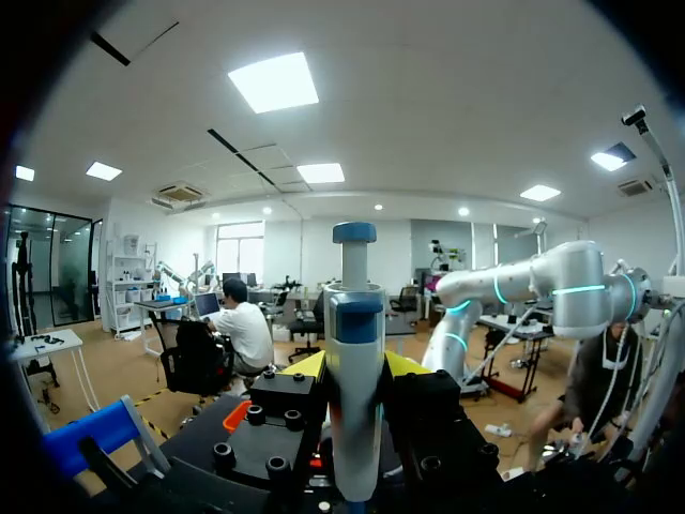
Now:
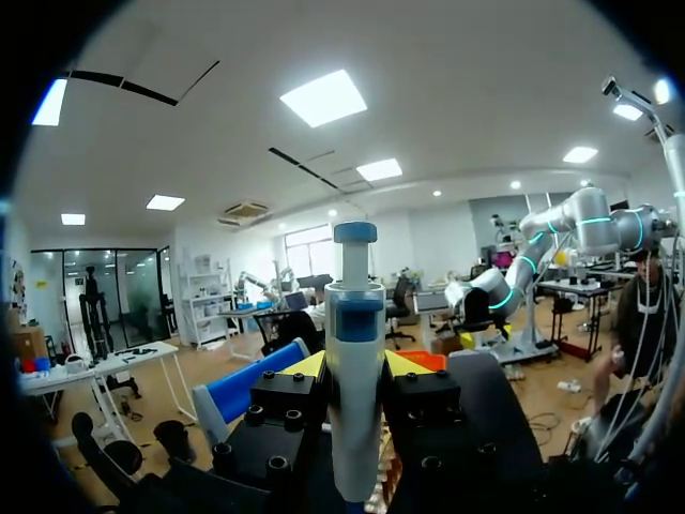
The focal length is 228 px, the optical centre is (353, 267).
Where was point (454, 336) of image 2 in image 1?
hidden
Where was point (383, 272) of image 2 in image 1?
[310, 280]
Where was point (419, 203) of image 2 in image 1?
[357, 215]
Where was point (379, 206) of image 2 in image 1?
[315, 210]
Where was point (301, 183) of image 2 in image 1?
[238, 173]
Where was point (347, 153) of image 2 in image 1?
[289, 149]
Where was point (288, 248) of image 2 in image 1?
[219, 241]
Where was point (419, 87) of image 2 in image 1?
[382, 89]
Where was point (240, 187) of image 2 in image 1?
[176, 168]
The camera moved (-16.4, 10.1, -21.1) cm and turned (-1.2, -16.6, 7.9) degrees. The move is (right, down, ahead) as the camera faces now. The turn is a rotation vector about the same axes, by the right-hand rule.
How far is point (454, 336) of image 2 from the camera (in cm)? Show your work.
Same point in image 1: hidden, so can't triangulate
Depth by eye: about 232.4 cm
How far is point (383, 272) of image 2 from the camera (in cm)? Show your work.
Same point in image 1: (310, 280)
Lens distortion: small
Corrected for the turn = (310, 280) rotated by (1.2, 16.6, -7.9) degrees = (378, 276)
Shift in x = 378 - 383 = -5 px, too small to triangulate
Depth by eye: about 561.6 cm
